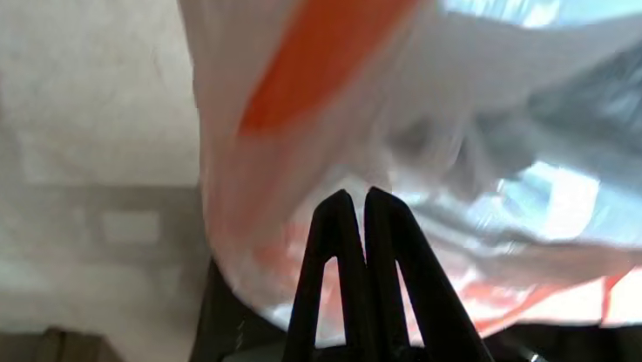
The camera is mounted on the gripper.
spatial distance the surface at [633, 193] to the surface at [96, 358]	920 millimetres.
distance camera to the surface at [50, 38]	456 millimetres.
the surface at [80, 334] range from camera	915 millimetres.
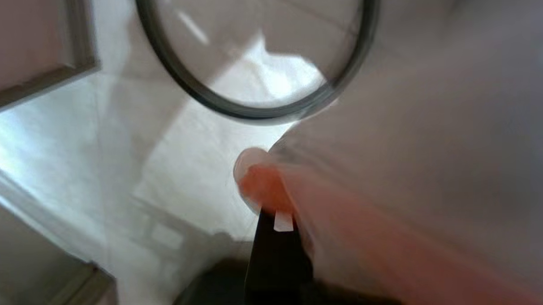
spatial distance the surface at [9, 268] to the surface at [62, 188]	320 millimetres.
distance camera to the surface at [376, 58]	309 millimetres.
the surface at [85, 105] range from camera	478 millimetres.
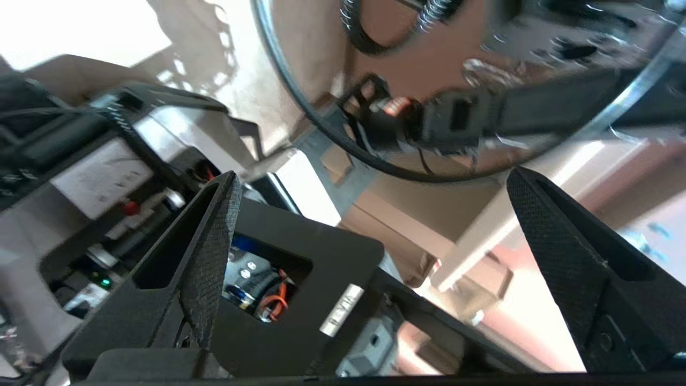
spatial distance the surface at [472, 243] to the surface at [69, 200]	817 millimetres.
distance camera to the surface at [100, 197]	454 millimetres.
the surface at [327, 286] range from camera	263 millimetres.
